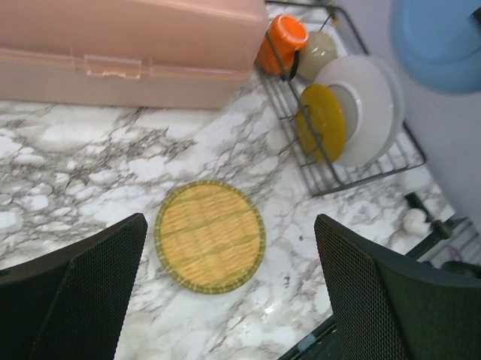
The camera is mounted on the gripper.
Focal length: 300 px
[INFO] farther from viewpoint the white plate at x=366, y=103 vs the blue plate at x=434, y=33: the white plate
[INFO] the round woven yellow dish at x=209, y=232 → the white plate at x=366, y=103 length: 324 millimeters
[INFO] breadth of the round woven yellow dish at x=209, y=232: 175 millimeters
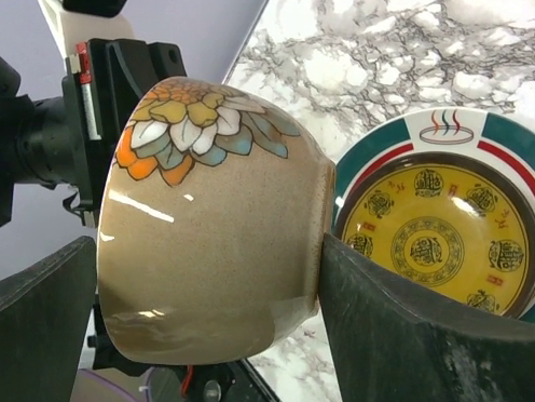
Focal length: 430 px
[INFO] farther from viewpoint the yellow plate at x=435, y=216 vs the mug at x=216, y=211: the yellow plate
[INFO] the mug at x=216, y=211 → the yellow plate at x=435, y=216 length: 274 millimeters
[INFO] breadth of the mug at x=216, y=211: 68 millimeters
